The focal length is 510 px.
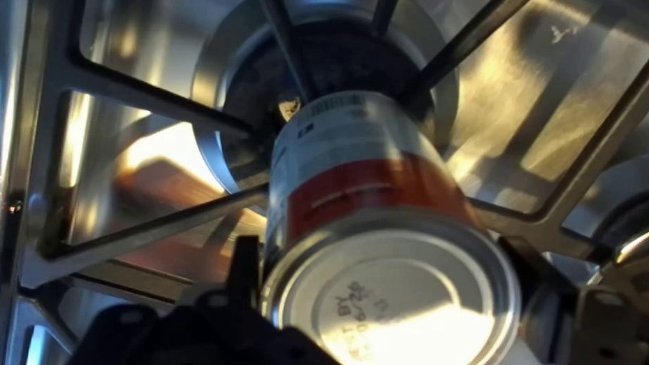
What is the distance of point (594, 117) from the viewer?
324mm

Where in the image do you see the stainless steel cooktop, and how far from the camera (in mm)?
(569, 135), 329 mm

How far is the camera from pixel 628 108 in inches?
9.58

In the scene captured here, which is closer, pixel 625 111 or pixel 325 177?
pixel 325 177

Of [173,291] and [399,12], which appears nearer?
[399,12]

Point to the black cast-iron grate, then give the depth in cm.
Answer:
(164, 225), 26.0 cm

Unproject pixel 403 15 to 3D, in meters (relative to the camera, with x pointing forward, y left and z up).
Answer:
(0.279, -0.041, 0.088)

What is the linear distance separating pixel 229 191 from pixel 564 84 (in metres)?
0.208

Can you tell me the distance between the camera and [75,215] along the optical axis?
0.303 m

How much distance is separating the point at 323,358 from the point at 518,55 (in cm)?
26.0

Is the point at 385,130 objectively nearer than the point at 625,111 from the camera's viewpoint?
Yes

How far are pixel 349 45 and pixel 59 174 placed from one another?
0.536 feet

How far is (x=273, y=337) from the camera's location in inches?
3.79

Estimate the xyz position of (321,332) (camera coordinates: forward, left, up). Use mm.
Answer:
(143, 1, -42)

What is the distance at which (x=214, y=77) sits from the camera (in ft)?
0.965

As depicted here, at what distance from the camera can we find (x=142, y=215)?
34.1 centimetres

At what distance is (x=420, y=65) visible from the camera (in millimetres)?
279

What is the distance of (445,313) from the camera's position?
144 millimetres

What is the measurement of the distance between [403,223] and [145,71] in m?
0.210
